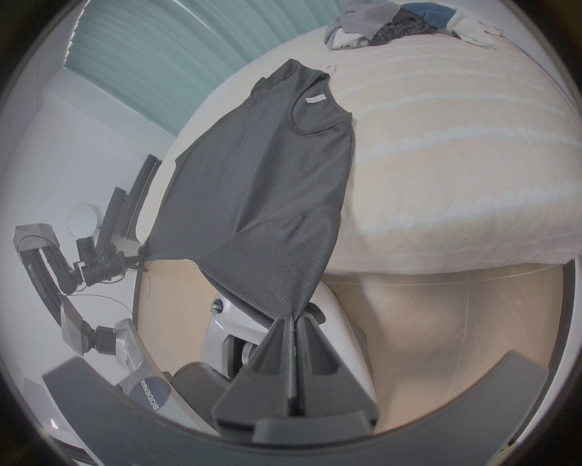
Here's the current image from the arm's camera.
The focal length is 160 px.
From the viewpoint of this photo, the point at <226, 157> is 279 mm away.
Of the point at <371, 324> and the point at <250, 262>, the one sitting further away is the point at <371, 324>.
The point at <169, 184> sits 462 mm from the camera.
Comparing the point at <329, 299> and the point at <369, 198>, the more distant object is the point at <329, 299>.
The distance from the camera to the point at <283, 204> is 168 mm.
Between the point at <226, 157> and the point at <250, 262>, the distance is 236 mm.
A straight line from the point at <369, 198> to the point at <371, 324> would be 483 mm long.
